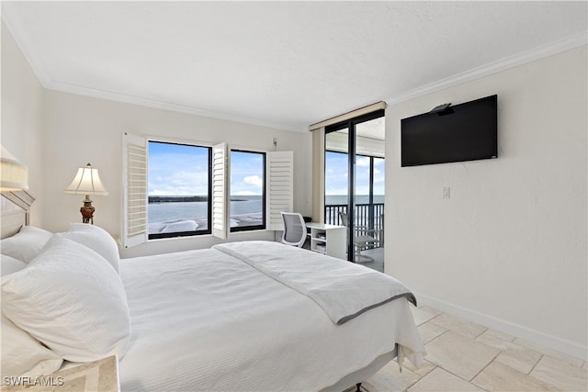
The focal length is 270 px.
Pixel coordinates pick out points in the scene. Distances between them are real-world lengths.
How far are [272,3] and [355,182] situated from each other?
116 inches

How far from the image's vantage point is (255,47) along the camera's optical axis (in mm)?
2312

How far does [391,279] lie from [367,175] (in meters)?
2.80

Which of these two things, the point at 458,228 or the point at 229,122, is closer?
the point at 458,228

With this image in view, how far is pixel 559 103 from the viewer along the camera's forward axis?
227 centimetres

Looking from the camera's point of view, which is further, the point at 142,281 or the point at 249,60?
the point at 249,60

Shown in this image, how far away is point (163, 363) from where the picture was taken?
1.03 metres

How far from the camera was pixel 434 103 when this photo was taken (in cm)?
311

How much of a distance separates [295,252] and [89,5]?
92.1 inches

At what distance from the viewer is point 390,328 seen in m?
1.65

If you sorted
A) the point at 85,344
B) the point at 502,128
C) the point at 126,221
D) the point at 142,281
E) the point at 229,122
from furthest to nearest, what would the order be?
the point at 229,122, the point at 126,221, the point at 502,128, the point at 142,281, the point at 85,344

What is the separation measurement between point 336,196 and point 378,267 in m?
1.37

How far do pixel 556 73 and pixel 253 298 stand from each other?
3.00m

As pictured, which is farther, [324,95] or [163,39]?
[324,95]

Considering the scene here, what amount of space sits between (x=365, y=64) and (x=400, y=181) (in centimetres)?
153

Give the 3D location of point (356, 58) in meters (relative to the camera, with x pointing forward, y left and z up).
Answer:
(2.49, -0.57, 1.26)

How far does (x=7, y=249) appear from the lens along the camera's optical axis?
139cm

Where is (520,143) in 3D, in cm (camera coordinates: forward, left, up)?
(248, -206, 48)

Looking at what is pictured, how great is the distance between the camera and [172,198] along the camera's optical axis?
4.14 m

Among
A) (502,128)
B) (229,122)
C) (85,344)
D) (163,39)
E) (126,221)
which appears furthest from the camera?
(229,122)

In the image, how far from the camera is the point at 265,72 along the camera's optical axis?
2.81 m

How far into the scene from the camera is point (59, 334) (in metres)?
0.92

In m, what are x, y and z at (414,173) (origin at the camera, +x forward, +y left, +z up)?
(3.32, -1.47, 0.28)
